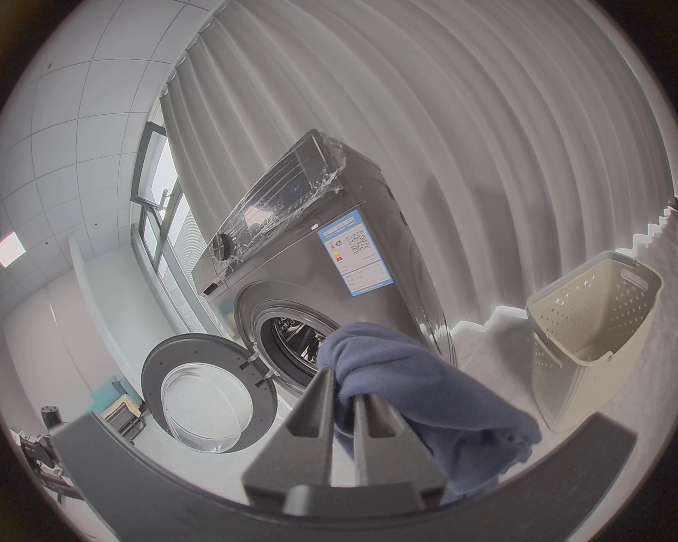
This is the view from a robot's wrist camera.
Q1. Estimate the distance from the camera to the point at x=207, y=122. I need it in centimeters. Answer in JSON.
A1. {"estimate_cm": 81.1}

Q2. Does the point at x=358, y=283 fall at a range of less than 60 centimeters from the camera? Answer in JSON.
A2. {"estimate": true}

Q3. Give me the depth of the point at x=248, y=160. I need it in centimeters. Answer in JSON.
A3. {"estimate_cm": 82.1}

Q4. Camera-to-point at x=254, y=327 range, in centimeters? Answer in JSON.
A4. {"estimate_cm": 45.1}

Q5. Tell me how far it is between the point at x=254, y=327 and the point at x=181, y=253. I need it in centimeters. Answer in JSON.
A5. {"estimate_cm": 250.8}

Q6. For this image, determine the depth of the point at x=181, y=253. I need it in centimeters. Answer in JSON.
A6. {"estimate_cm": 201.4}

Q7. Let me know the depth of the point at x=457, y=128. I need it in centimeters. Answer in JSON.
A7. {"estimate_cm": 50.5}

